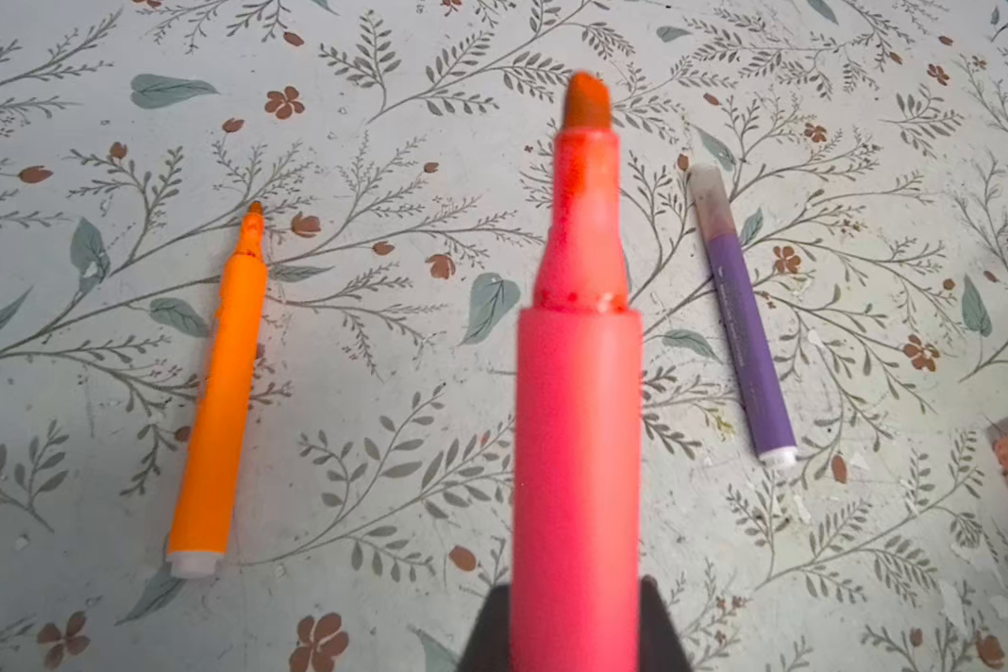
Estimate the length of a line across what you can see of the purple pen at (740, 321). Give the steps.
True span ~ 13.5 cm
Endpoints: (697, 165), (780, 465)
Apparent span = sqrt((780 - 697)**2 + (465 - 165)**2) = 311 px
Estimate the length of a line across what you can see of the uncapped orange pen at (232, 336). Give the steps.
True span ~ 12.1 cm
Endpoints: (191, 579), (256, 204)
Apparent span = sqrt((256 - 191)**2 + (579 - 204)**2) = 381 px
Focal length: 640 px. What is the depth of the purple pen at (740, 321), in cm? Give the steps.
Depth = focal length * true span / apparent span = 640 * 13.5 / 311 = 27.8 cm
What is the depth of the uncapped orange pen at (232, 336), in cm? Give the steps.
Depth = focal length * true span / apparent span = 640 * 12.1 / 381 = 20.3 cm
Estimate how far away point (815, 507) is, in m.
0.255
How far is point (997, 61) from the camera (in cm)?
44.5
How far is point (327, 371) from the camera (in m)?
0.232
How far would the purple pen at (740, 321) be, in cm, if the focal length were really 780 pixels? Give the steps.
Depth = focal length * true span / apparent span = 780 * 13.5 / 311 = 33.9 cm
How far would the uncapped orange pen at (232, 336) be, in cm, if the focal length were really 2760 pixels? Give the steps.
Depth = focal length * true span / apparent span = 2760 * 12.1 / 381 = 87.7 cm
